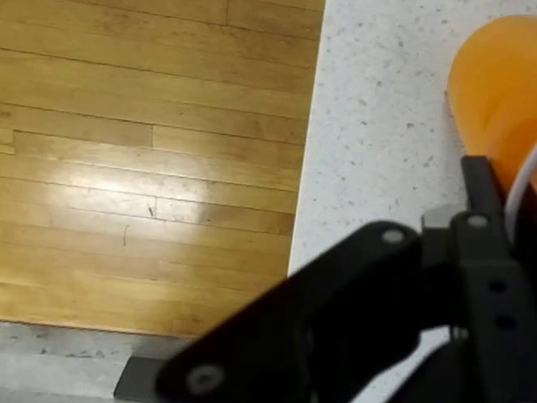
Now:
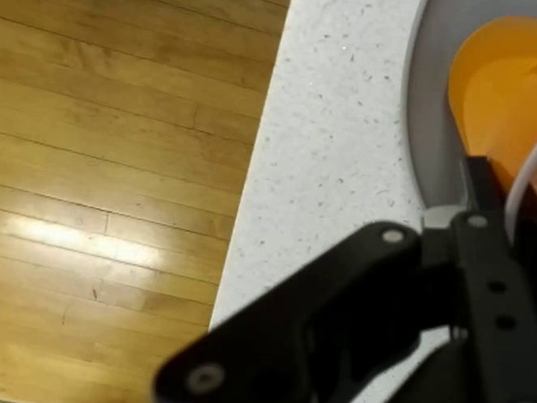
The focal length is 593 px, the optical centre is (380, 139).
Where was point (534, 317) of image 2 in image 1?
on the gripper
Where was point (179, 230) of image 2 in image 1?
[225, 136]
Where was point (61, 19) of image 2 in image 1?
out of view
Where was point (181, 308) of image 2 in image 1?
[239, 217]
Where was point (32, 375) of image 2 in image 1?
[102, 300]
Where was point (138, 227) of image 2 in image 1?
[184, 138]
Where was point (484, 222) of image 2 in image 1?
on the gripper
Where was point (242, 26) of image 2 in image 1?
out of view
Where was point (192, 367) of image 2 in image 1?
on the gripper
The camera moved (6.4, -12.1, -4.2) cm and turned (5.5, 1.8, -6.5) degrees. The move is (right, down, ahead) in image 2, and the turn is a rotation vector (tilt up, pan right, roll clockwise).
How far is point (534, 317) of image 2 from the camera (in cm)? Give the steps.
In image 1: it moves with the camera, so can't triangulate
Estimated depth ≈ 9.2 cm
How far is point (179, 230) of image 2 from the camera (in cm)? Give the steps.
In image 1: (225, 136)
Lens distortion: small
Without the rotation = (225, 136) rotated by (-5.5, -1.8, 6.5) degrees = (203, 174)
Parallax in y = 174 - 230 = -56 px
Pixels from centre = 174 - 139 = 35 px
Depth = (focal length × move down - pixels from centre × move ahead) / parallax = (593 × (-12.1) - 35 × (-4.2)) / (-56) = (-7175.3 - (-147)) / (-56) = -7028.3 / (-56) = 125.5 cm
